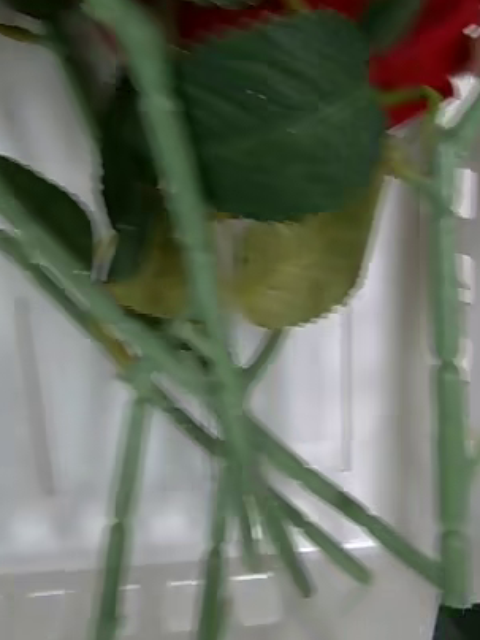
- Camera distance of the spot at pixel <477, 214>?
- Close to 18.2 cm.
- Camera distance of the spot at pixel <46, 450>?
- Close to 21.9 cm.
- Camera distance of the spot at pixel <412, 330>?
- Close to 22.1 cm.
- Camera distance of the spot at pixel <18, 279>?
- Close to 20.3 cm.
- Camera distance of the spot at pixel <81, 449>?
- Close to 22.1 cm.
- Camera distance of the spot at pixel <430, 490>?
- Close to 22.6 cm.
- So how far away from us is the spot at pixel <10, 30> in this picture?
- It's 18.3 cm away.
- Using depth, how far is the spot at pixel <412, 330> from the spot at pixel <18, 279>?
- Approximately 13.6 cm.
